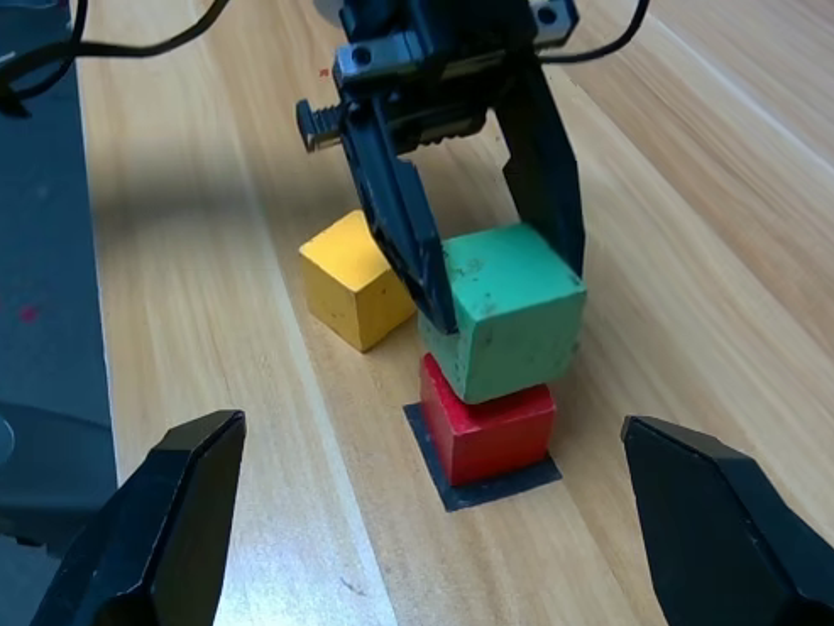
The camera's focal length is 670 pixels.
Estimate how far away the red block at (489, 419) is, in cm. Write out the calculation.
Real span ≈ 5.0 cm
Endpoints: (425, 419), (554, 419)
Apparent span = 554 − 425 = 129 px
Depth = focal length × real span / apparent span = 670 × 5.0 / 129 = 26.0 cm
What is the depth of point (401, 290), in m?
0.30
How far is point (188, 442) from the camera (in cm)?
10.7
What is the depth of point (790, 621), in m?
0.08
